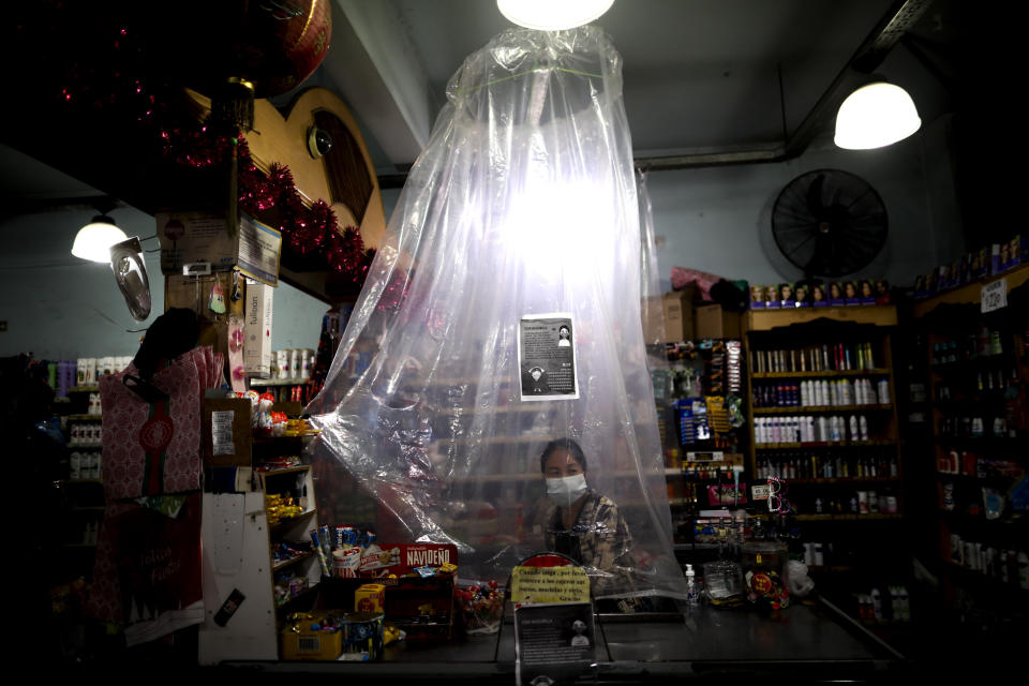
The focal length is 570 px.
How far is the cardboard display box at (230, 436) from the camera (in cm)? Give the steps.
Edges: (226, 396), (226, 467)
True span ≈ 23.5 cm
Span in the image = 467 - 396 = 71 px
Depth = focal length × true span / span in the image = 570 × 23.5 / 71 = 188.7 cm
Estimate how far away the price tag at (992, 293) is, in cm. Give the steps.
Edges: (994, 281), (994, 311)
True span ≈ 20.8 cm
Span in the image = 311 - 281 = 30 px
Depth = focal length × true span / span in the image = 570 × 20.8 / 30 = 395.2 cm
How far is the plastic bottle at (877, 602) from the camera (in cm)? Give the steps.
Edges: (874, 587), (879, 622)
True span ≈ 28.0 cm
Span in the image = √((879 - 874)² + (622 - 587)²) = 35 px
Depth = focal length × true span / span in the image = 570 × 28.0 / 35 = 456.0 cm
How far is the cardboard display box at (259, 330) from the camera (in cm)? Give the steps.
Edges: (261, 282), (257, 378)
True span ≈ 37.2 cm
Span in the image = √((261 - 257)² + (378 - 282)²) = 96 px
Depth = focal length × true span / span in the image = 570 × 37.2 / 96 = 220.9 cm
